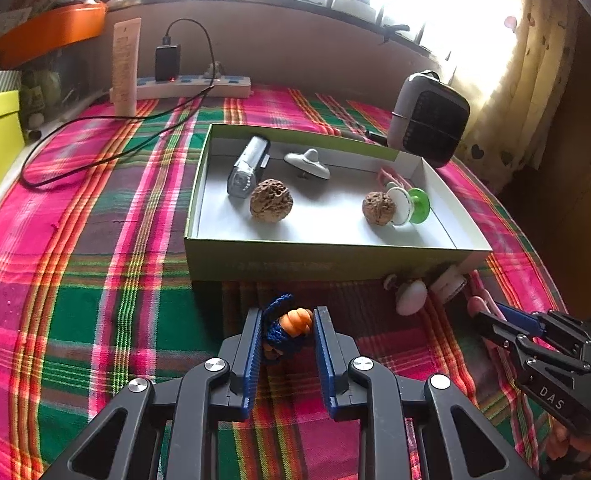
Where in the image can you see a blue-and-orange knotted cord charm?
(296,319)

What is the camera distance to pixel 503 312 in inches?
6.01

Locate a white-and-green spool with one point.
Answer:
[410, 206]

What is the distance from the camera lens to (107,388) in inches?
3.35

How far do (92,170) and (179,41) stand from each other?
407 mm

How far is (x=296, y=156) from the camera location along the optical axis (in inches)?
8.47

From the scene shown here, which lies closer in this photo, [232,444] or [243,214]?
[232,444]

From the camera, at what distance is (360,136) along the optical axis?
34.9cm

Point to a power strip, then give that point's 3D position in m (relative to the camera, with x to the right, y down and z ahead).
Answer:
(187, 86), at (-0.174, -0.253, 0.338)

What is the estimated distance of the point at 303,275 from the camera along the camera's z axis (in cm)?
15.0

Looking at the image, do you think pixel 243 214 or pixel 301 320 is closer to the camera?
pixel 301 320

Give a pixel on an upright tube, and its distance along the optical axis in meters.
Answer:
[124,67], 0.218 meters

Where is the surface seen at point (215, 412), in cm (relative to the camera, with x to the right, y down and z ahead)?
(-2.4, 5.2, 6.2)

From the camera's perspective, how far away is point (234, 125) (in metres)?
0.213

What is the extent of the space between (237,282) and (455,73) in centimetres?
80.4

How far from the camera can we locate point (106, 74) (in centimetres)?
35.6

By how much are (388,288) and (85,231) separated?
0.730ft

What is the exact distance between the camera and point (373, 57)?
0.505m

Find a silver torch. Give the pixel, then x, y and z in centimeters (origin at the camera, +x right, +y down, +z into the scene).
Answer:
(247, 167), at (-3.5, -5.3, 18.0)

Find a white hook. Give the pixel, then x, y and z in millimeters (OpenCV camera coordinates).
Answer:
(306, 162), at (10, -67, 214)

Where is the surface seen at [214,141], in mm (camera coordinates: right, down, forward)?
(-75, -93, 220)

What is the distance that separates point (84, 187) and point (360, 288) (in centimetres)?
24.6

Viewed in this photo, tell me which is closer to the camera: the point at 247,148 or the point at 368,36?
the point at 247,148
